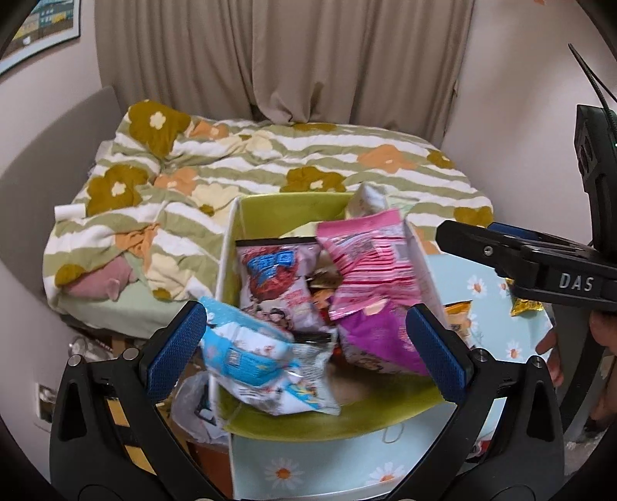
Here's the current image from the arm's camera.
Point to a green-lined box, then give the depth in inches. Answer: [285, 210], 14.0 inches
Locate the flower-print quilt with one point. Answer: [292, 162]
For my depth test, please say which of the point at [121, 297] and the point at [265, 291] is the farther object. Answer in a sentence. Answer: The point at [121, 297] is farther.
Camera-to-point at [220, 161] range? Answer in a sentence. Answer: That's 35.6 inches.
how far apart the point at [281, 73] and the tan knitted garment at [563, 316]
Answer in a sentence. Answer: No tan knitted garment in view, so I can't say.
